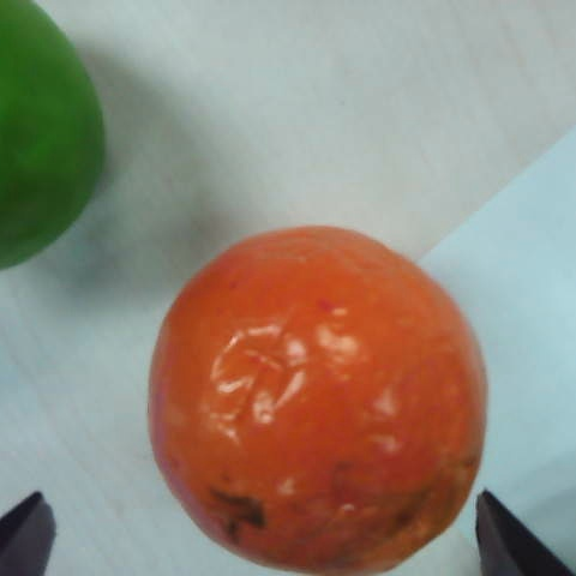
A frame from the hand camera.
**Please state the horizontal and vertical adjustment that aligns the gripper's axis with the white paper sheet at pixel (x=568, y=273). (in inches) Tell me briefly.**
Move the gripper 3.2 inches right and 0.0 inches up.

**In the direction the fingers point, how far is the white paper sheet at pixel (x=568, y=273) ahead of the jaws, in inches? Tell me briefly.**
About 3.1 inches.

